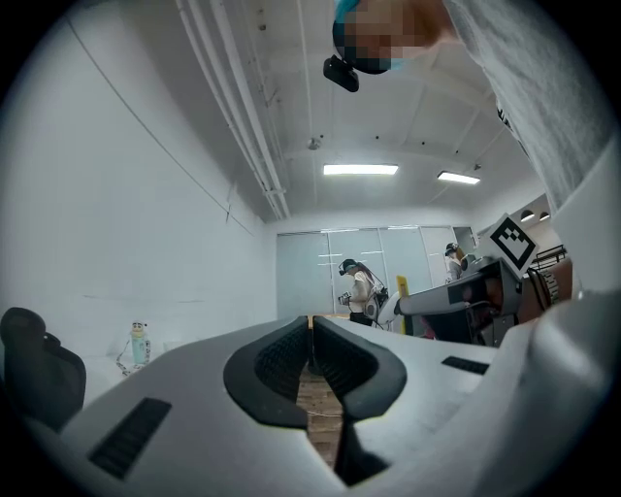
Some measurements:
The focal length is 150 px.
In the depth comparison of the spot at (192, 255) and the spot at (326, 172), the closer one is the spot at (192, 255).
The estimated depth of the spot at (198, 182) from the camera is 3.8 ft.
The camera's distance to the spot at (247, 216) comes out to 7.4 ft.
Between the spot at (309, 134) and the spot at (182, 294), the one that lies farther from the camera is the spot at (309, 134).
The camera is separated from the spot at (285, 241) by 9.7 ft.
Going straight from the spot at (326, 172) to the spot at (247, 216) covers 4.7 ft.
